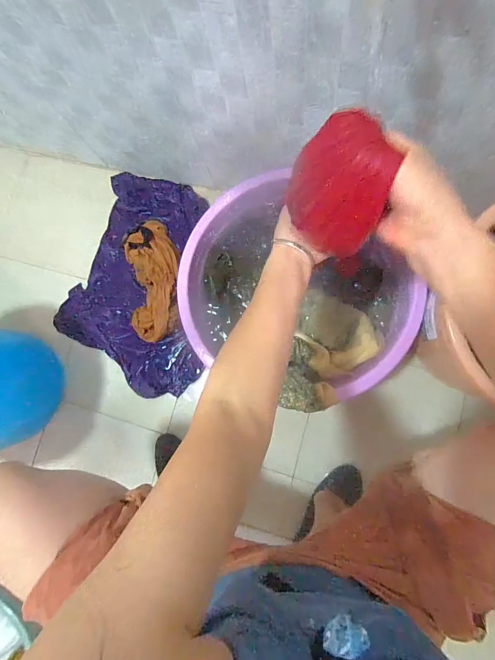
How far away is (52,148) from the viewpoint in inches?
32.48

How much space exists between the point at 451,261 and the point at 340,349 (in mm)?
341

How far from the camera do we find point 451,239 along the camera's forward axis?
0.239 metres

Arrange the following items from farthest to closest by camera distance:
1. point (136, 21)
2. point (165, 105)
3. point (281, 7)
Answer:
point (165, 105), point (136, 21), point (281, 7)

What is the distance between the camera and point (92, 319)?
2.554 ft

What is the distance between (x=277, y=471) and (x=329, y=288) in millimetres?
388

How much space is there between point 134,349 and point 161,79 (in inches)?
20.41

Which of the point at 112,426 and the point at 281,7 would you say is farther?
the point at 112,426

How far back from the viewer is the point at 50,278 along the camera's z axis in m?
0.917

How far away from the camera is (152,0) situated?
0.391 m

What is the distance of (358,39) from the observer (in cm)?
36.0

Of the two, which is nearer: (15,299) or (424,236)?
(424,236)

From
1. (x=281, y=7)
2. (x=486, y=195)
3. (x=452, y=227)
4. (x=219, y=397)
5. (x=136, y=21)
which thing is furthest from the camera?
(x=486, y=195)

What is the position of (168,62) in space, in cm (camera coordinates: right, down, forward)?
(-11.5, -38.9, 47.7)

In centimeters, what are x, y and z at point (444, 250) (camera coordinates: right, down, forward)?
(14.6, -5.9, 24.3)

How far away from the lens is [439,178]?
22.9cm

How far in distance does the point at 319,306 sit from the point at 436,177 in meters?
0.368

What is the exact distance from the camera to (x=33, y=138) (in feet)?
2.634

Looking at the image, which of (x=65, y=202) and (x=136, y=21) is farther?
(x=65, y=202)

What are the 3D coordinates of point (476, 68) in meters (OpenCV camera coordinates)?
(0.257, -0.292, 0.363)

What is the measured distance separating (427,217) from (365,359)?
1.177 feet

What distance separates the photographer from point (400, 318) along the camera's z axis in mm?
554

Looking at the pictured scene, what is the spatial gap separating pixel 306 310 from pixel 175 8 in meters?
0.447
